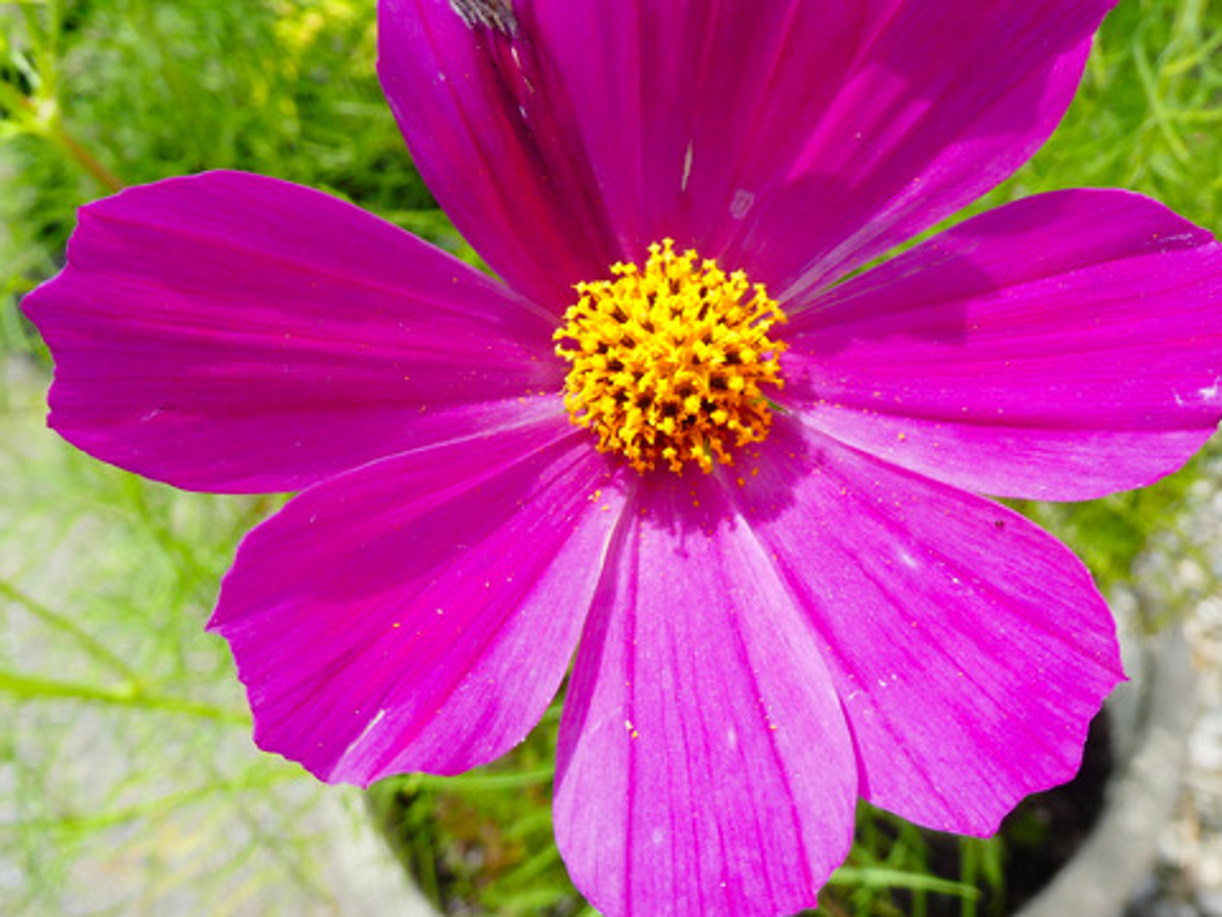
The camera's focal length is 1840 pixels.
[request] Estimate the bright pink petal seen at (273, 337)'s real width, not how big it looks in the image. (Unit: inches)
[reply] About 0.7 inches, judging by the image.
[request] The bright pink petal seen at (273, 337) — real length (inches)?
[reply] It measures roughly 1.2 inches.
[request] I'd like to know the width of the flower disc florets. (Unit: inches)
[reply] I'd put it at 0.6 inches.
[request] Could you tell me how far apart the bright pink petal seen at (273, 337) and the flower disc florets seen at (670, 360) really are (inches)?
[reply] It's about 1.0 inches.
